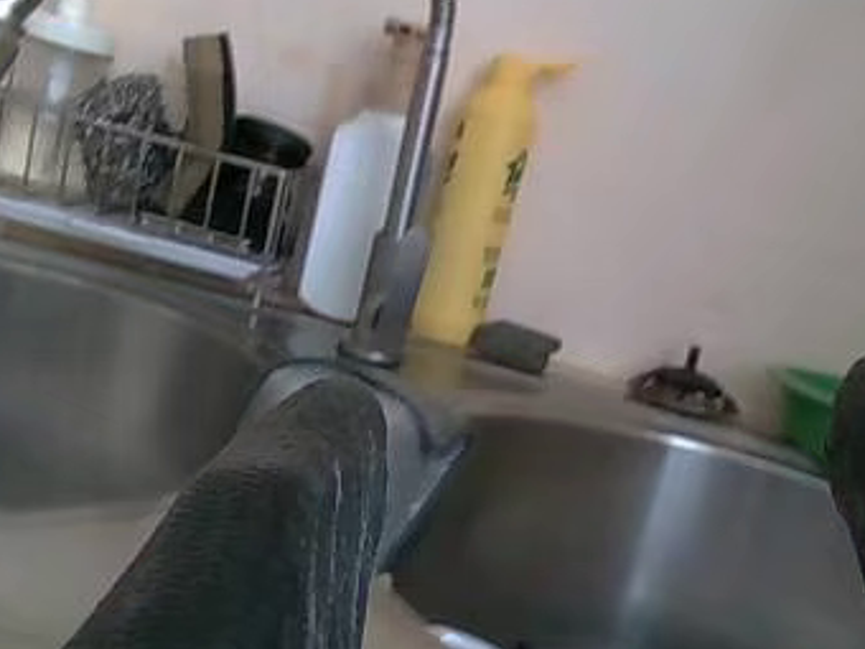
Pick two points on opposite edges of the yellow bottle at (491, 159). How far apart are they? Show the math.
True size ≈ 18.9 cm
Endpoints: (428, 337), (526, 61)
Size in pixels = √((526 − 428)² + (337 − 61)²) = 293 px
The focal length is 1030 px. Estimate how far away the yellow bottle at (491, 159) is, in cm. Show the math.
Distance from the camera = focal length × true size / size in pixels = 1030 × 18.9 / 293 = 66.4 cm
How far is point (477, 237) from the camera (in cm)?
65.8
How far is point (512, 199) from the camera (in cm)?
67.6
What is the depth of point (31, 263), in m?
0.61
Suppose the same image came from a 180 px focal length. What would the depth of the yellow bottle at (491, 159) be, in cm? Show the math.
Distance from the camera = focal length × true size / size in pixels = 180 × 18.9 / 293 = 11.6 cm
